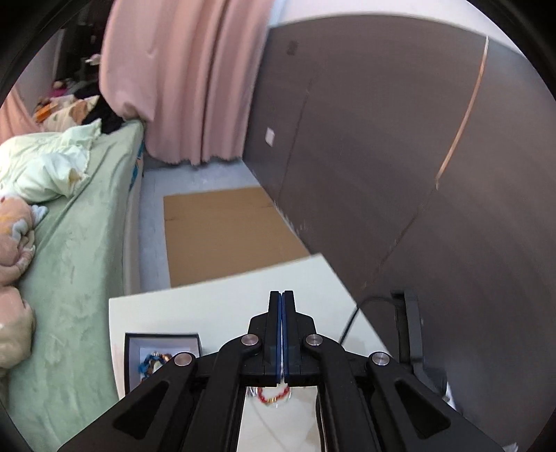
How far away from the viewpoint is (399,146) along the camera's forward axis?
545mm

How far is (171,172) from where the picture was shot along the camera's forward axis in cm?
137.4

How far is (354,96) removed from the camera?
0.633 metres

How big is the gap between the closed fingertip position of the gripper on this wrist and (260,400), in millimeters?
215

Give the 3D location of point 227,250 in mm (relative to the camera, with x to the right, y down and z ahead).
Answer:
(-247, 39, 992)

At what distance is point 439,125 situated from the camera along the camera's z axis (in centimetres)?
40.3

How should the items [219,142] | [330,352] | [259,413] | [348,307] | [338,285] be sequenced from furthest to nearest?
[219,142]
[338,285]
[348,307]
[259,413]
[330,352]

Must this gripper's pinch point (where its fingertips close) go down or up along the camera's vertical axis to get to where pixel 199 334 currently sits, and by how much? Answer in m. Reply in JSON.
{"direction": "down", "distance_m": 0.106}

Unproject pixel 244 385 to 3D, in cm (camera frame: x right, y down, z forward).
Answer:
(-1.3, 5.2, 6.5)

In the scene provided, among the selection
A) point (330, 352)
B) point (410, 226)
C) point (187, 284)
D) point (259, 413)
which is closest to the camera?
point (330, 352)

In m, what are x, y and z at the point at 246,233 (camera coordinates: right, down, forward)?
(-0.172, -0.042, 1.095)

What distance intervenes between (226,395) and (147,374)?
0.835ft

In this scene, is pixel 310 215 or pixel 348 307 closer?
pixel 348 307

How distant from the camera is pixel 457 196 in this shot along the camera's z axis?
417 mm

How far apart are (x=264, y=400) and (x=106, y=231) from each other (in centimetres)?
48.5

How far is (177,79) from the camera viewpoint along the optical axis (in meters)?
0.930

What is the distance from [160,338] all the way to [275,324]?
222 millimetres

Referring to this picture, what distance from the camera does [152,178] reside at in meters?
1.293

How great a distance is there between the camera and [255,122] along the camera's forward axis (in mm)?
1377

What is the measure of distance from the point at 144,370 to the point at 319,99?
3.495 ft

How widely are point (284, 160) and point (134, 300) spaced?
1.053m

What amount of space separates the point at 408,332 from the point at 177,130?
5.156 feet

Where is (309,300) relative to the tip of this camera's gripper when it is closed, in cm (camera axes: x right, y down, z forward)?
(5.4, 7.1, 24.4)

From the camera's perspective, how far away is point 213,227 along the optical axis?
107.5 cm

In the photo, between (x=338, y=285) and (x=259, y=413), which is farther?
(x=338, y=285)

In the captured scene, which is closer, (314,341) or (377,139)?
(314,341)

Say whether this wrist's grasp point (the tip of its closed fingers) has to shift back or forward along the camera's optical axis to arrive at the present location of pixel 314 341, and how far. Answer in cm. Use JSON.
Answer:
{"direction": "back", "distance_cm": 5.5}
